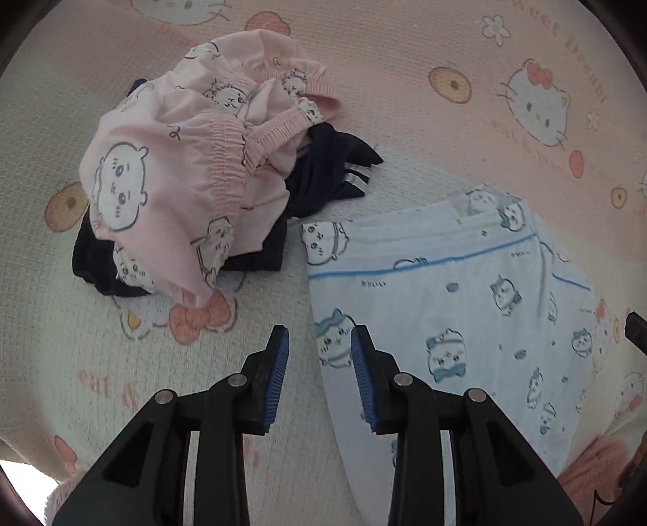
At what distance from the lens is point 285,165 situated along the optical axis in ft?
0.536

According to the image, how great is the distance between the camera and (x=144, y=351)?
5.87 inches

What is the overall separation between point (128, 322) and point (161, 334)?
0.035 metres

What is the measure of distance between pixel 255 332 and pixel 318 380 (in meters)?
0.054

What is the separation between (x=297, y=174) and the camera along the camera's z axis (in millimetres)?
175

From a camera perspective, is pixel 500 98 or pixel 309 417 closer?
pixel 309 417

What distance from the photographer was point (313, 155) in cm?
17.6

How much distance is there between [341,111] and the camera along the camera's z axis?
216 millimetres

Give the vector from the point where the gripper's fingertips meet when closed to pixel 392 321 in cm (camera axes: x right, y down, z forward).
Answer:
(4.8, 0.0, 2.8)

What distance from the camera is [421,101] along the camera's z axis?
9.22 inches

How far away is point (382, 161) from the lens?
0.649ft

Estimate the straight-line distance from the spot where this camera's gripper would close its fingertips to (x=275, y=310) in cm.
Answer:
5.0

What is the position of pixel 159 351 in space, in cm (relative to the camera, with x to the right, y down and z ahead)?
(-11.9, 6.1, 15.1)

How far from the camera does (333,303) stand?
0.529 feet

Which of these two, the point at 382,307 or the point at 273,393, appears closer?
the point at 273,393

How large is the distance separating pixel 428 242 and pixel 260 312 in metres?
0.135

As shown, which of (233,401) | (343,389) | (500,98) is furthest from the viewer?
(500,98)

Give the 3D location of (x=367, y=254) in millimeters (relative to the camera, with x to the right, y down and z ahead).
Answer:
(33, -11, 170)

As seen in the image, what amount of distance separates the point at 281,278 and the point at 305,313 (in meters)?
0.030

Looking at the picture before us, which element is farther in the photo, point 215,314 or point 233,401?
point 215,314

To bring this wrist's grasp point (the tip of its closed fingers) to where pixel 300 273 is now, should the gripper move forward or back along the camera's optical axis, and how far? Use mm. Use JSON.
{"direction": "forward", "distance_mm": 47}

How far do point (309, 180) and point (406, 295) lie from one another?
0.108m

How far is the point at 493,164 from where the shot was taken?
0.232 m

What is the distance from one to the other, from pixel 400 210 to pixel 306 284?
9.6 cm

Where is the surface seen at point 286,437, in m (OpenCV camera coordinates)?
(-0.023, 0.116, 0.144)

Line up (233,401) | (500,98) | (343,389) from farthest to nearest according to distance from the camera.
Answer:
(500,98)
(343,389)
(233,401)

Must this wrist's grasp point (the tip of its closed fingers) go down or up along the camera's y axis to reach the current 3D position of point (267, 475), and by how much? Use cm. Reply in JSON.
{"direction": "down", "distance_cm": 11.3}
